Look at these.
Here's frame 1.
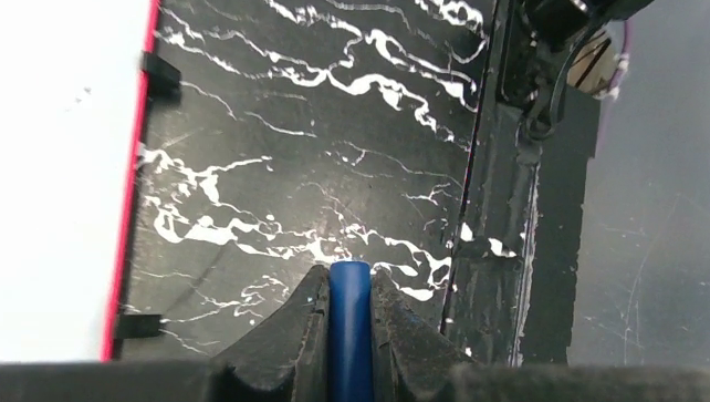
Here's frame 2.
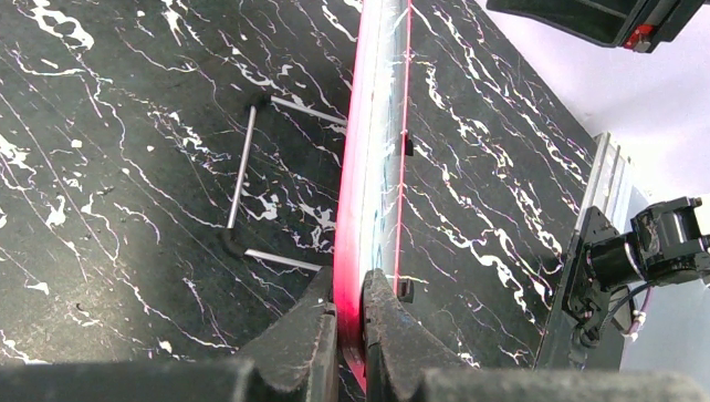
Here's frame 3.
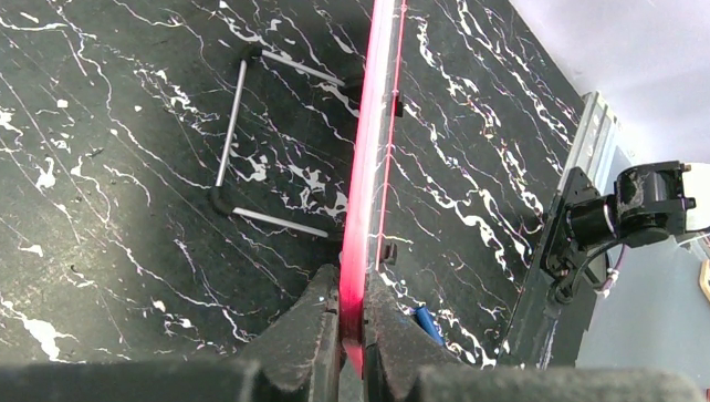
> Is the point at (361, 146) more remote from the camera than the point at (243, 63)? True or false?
False
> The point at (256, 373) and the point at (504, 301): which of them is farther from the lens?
The point at (504, 301)
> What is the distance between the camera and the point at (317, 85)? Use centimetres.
About 46.4 cm
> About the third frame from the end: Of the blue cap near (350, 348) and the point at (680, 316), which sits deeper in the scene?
The point at (680, 316)
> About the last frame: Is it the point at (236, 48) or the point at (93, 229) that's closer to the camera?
The point at (93, 229)
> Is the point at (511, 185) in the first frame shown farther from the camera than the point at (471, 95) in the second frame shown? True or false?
False
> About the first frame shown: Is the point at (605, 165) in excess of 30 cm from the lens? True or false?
True
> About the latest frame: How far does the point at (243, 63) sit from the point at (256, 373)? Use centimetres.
About 41.3 cm
